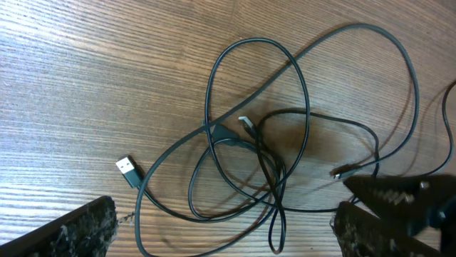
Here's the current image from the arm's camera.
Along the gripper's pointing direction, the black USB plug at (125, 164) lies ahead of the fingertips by 0.105 m.
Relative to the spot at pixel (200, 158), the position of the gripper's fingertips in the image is lower.
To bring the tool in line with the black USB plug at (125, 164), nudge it left.
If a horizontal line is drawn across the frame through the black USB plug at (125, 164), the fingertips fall below it.
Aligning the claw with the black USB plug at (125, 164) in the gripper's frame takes 0.094 m left and 0.050 m down.
